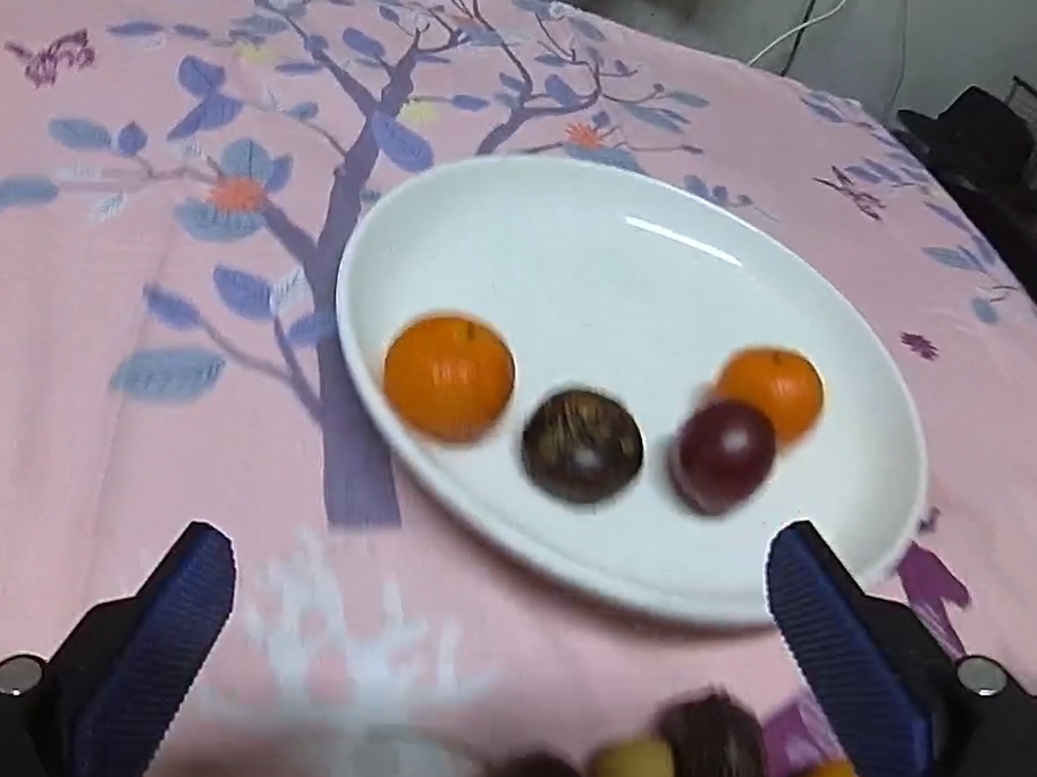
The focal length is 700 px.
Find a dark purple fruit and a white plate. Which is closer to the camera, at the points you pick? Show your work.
Dark purple fruit: at (725, 448), depth ≈ 22.6 cm
White plate: at (618, 285), depth ≈ 33.6 cm
Compare the depths: 22.6 < 33.6
Answer: dark purple fruit
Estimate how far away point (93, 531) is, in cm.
18.1
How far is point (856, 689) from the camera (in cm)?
7.6
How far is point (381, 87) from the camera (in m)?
0.410
